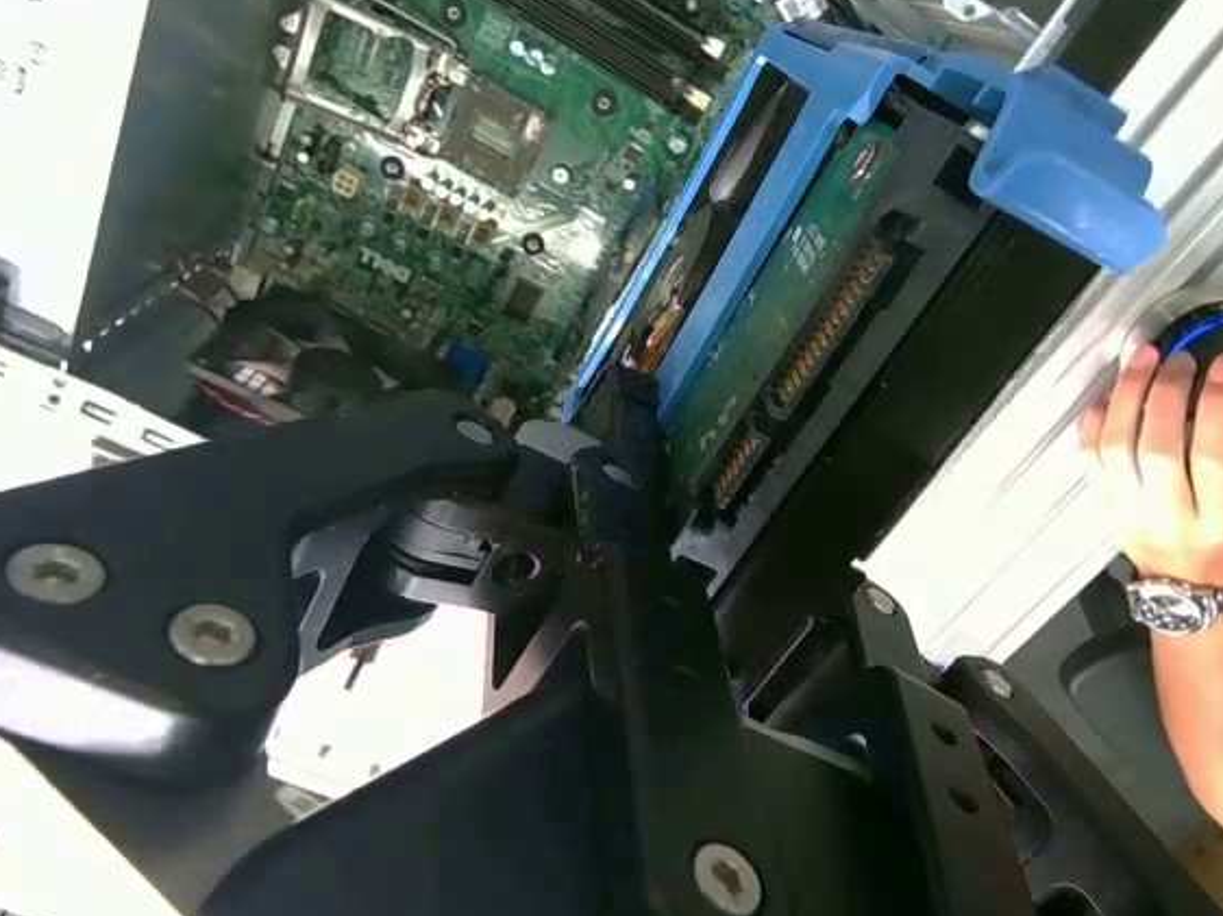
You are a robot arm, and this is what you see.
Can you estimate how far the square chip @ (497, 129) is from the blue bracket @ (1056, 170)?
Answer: 35 centimeters
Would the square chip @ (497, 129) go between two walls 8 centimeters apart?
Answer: yep
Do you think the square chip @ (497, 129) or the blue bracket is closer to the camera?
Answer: the blue bracket
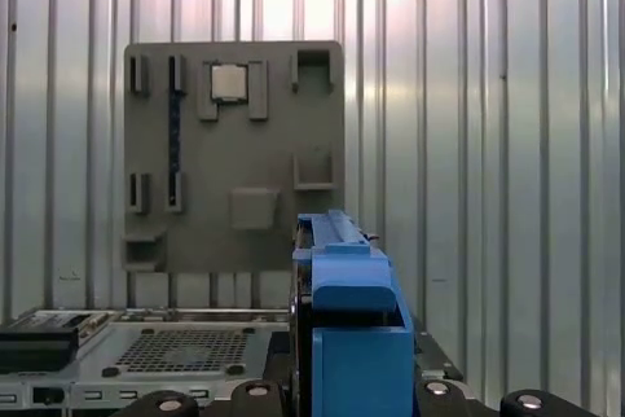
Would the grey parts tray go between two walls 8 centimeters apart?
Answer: nope
